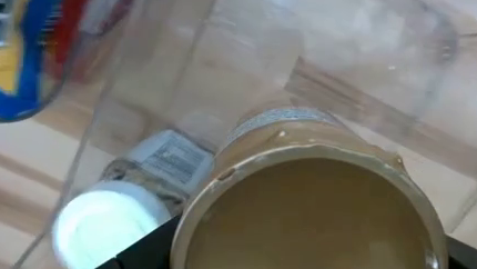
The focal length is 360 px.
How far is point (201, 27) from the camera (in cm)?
22.1
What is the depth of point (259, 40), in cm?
22.3
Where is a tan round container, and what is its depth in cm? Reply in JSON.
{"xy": [311, 253], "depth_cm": 8.1}
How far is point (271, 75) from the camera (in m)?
0.229
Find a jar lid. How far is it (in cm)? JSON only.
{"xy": [111, 216], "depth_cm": 13.7}
